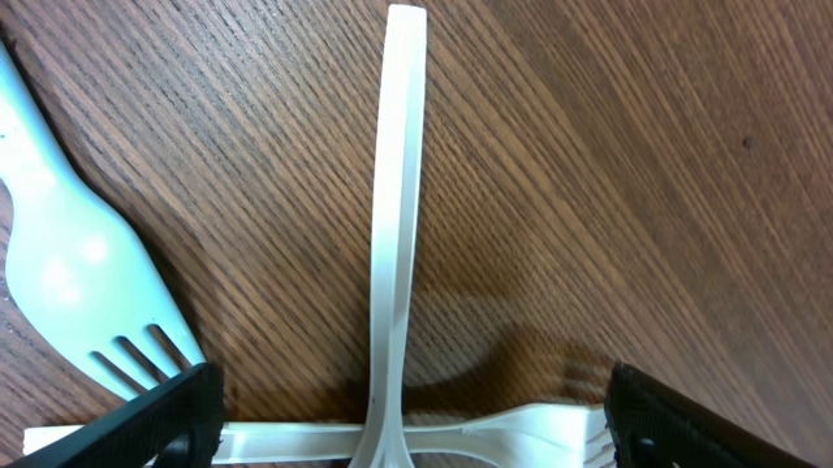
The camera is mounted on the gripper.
lateral gap to the white fork located at (91, 297): left by 6.7 centimeters
the white fork located at (91, 297) up/down from approach axis (gripper frame): up by 2.2 centimeters
